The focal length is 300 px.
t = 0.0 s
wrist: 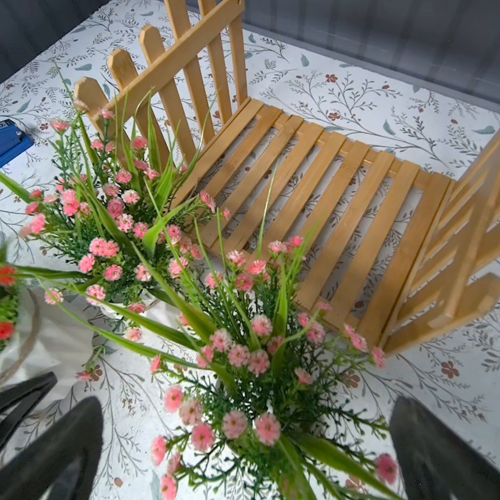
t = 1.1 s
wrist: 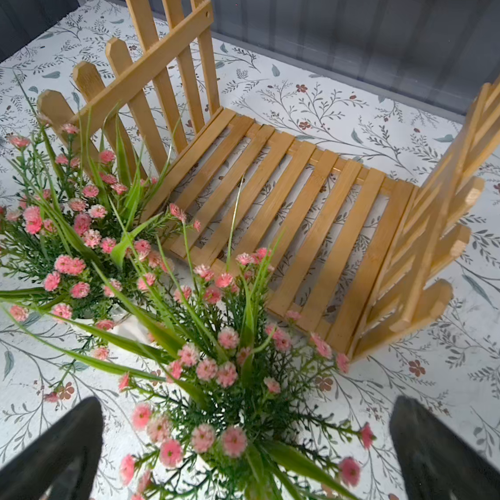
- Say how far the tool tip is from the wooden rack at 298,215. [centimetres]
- 27.5 centimetres
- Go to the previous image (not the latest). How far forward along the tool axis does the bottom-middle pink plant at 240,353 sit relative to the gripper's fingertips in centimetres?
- 4.4 centimetres
